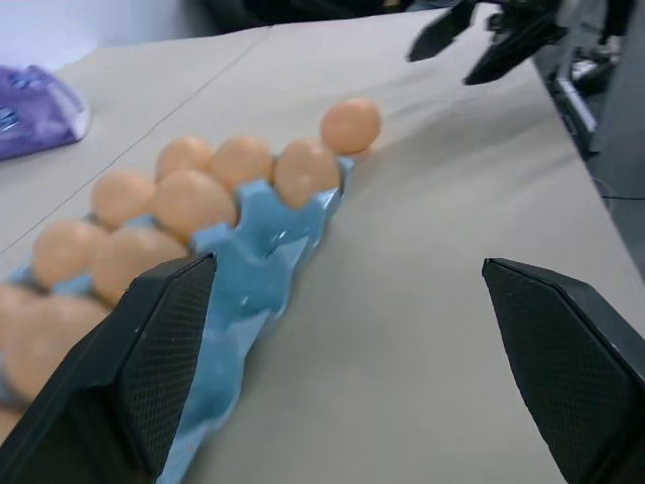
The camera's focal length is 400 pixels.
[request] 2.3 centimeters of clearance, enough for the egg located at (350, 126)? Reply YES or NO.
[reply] NO
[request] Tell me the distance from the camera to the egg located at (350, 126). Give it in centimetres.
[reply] I'd say 29.8 centimeters.
